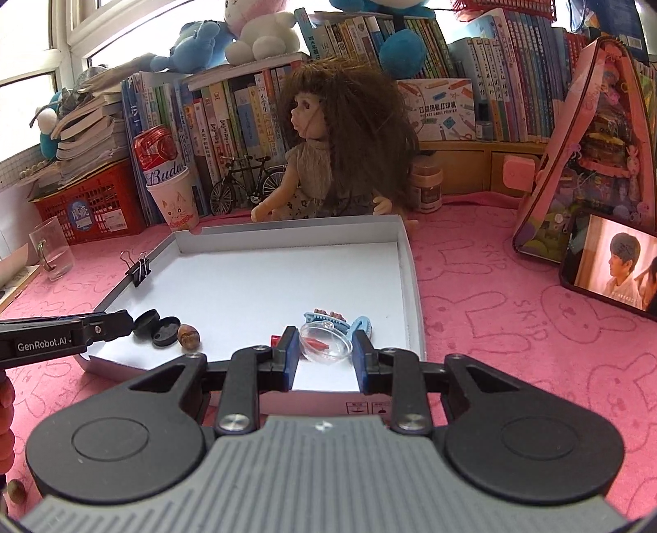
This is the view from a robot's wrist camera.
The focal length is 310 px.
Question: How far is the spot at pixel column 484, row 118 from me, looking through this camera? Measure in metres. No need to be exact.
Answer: 0.38 metres.

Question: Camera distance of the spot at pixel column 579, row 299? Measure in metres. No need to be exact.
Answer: 0.21 metres.

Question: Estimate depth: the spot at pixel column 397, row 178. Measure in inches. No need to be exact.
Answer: 14 inches.

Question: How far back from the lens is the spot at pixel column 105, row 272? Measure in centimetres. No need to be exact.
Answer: 39 centimetres.

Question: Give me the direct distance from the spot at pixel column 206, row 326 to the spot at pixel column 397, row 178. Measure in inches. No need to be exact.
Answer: 11 inches.

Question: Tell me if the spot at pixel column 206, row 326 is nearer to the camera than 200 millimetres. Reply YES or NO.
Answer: NO.

